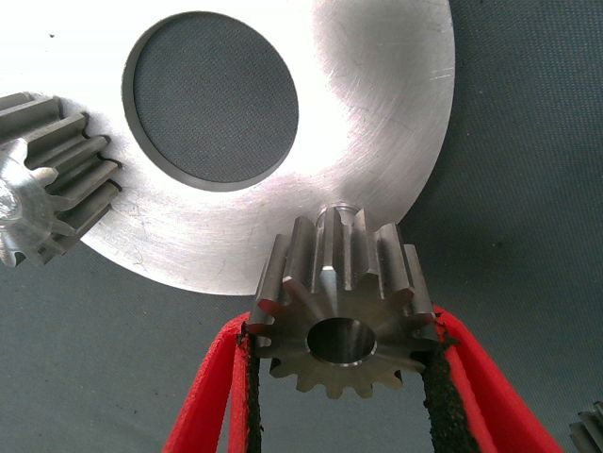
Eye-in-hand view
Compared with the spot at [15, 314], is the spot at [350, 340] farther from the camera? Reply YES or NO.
NO
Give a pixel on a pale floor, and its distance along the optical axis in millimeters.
not in the image
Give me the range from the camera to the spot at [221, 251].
around 126 millimetres
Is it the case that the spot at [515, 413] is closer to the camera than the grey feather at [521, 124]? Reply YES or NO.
not in view
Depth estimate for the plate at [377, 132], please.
around 105 millimetres
